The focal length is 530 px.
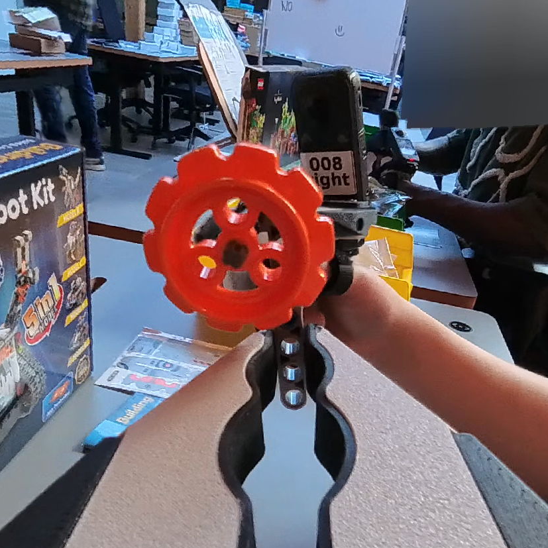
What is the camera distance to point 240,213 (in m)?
0.116

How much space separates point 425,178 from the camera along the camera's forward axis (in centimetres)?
149.5

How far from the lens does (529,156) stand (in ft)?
3.828

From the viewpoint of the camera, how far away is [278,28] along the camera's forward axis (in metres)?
4.033

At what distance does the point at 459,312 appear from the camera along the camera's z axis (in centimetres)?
85.2

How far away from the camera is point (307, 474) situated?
458 mm

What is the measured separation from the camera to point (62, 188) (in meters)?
0.451

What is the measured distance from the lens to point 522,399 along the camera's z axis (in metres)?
0.395

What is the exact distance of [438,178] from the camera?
1495mm
